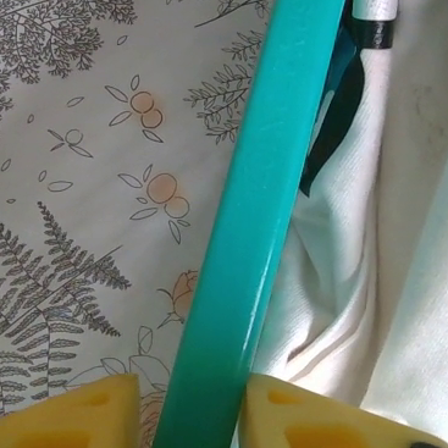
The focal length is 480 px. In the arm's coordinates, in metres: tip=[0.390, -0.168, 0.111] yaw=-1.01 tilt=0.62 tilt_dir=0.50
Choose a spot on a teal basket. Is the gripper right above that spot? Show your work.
Teal basket: at (213, 366)
Where the gripper would land: (186, 395)
Offset right in the image: about 0.004 m
Offset up in the image: about 0.007 m
Image right, in the arm's axes = (cos(yaw), sin(yaw)) = (cos(-1.01), sin(-1.01)) = (0.532, -0.847)
Image up, in the arm's axes = (-sin(yaw), cos(yaw)) = (0.847, 0.532)
Move = offset right * image right + offset up * image up = 0.004 * (0.532, -0.847) + 0.007 * (0.847, 0.532) = (0.008, 0.000) m
Target = tip + move = (0.390, -0.168) + (0.008, 0.000) = (0.398, -0.168) m
Distance to move = sqrt(0.008^2 + 0.000^2) = 0.008 m
Lined up (within 0.02 m)? 0.008 < 0.02, so yes
